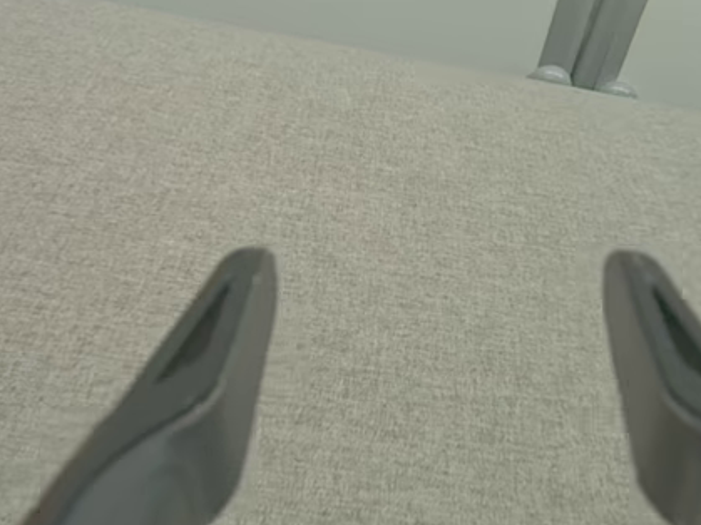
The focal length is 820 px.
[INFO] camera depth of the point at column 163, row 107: 33.0 cm
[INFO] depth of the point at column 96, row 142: 30.5 cm
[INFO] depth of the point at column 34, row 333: 23.5 cm
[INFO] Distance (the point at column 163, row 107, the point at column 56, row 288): 10.8 cm
